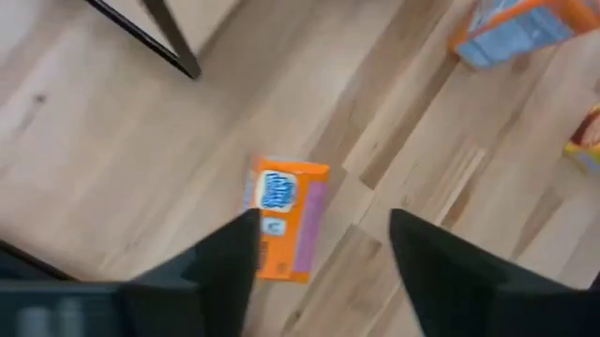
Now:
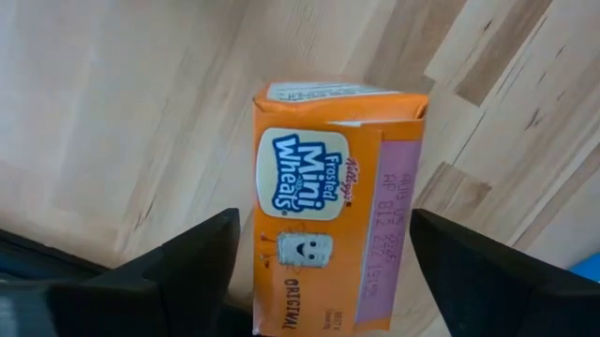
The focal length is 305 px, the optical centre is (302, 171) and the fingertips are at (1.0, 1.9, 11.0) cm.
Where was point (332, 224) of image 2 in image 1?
[286, 214]
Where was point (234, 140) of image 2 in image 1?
[215, 192]
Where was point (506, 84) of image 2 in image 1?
[387, 180]
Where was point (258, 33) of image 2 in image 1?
[246, 129]
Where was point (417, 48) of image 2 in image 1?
[338, 153]
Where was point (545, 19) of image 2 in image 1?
[404, 147]
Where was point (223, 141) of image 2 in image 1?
[206, 192]
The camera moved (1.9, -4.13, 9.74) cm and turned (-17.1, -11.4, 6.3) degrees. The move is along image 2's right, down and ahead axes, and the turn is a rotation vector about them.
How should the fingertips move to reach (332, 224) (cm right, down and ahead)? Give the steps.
In image 1: (286, 214)
Lens distortion: small
Corrected for the turn = (286, 214) rotated by (17.1, 11.4, -6.3) degrees = (347, 120)
Parallax in y = 120 - 224 = -104 px
Pixels from centre = 120 - 171 = -51 px
Depth = (focal length × move down - pixels from centre × move ahead) / parallax = (305 × (-4.13) - (-51) × 9.74) / (-104) = (-1259.65 - (-496.74)) / (-104) = -762.91 / (-104) = 7.3 cm
Right of the camera = (x - centre x) × depth / focal length = (332 - 302) × 7.3 / 305 = 0.7 cm
Down from the camera = (y - centre y) × depth / focal length = (224 - 171) × 7.3 / 305 = 1.3 cm
Offset = (right, down, depth) - fingertips = (0.7, 1.3, 7.3) - (1.0, 1.9, 11.0) = (-0.3, -0.6, -3.7) cm
If I closed now, would that point be between the fingertips? no
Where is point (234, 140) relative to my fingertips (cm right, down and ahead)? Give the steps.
In image 1: (215, 192)
Lens distortion: small
Corrected for the turn = (215, 192) rotated by (17.1, 11.4, -6.3) degrees = (275, 107)
Parallax in x = 275 - 234 = 41 px
Pixels from centre = 275 - 302 = -27 px
Depth = (focal length × move right - pixels from centre × move ahead) / parallax = (305 × 1.9 - (-27) × 9.74) / 41 = (579.5 - (-262.98)) / 41 = 842.48 / 41 = 20.5 cm
Right of the camera = (x - centre x) × depth / focal length = (234 - 302) × 20.5 / 305 = -4.6 cm
Down from the camera = (y - centre y) × depth / focal length = (140 - 171) × 20.5 / 305 = -2.1 cm
Offset = (right, down, depth) - fingertips = (-4.6, -2.1, 20.5) - (1.0, 1.9, 11.0) = (-5.6, -4.0, 9.5) cm
If I closed now, would that point be between the fingertips? no
